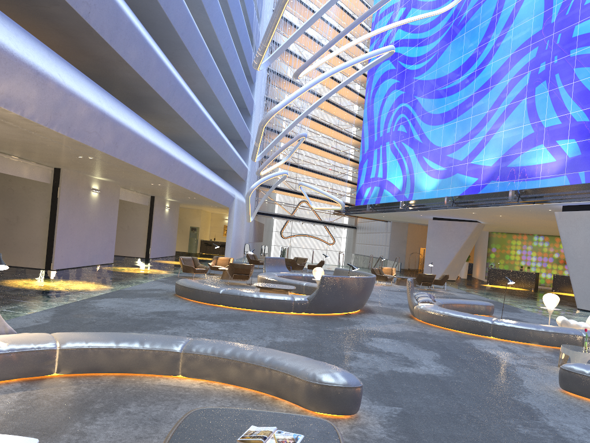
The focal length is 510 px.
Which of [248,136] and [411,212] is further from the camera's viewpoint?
[248,136]

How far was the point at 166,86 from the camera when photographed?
16.5 metres

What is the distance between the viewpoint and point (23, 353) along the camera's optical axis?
17.6 feet

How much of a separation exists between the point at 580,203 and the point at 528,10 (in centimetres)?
1036

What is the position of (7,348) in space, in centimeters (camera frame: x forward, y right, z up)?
(529, -298, -113)

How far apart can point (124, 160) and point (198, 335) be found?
23.2 ft

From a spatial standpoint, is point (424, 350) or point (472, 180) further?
point (472, 180)

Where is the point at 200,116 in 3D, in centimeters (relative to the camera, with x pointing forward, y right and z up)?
(2141, -395, 514)

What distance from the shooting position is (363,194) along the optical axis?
41.3m

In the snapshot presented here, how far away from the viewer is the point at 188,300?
42.2 ft

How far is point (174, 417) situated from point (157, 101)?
17575 millimetres

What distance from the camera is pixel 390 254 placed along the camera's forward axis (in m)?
47.2

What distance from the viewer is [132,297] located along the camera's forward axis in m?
12.4

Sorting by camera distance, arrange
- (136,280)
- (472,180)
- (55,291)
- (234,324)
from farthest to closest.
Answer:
(472,180), (136,280), (55,291), (234,324)

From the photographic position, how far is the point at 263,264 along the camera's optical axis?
28176 mm

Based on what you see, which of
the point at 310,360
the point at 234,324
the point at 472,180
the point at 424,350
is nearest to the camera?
the point at 310,360

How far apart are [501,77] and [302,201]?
35.7 meters

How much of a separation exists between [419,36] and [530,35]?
11603 millimetres

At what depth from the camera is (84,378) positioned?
18.8ft

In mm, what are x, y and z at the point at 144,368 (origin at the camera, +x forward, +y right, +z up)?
(5940, -1746, -1503)

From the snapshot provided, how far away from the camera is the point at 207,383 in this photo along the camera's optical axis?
5.97 m

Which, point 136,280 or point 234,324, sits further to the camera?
point 136,280

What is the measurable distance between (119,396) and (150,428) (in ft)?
3.01
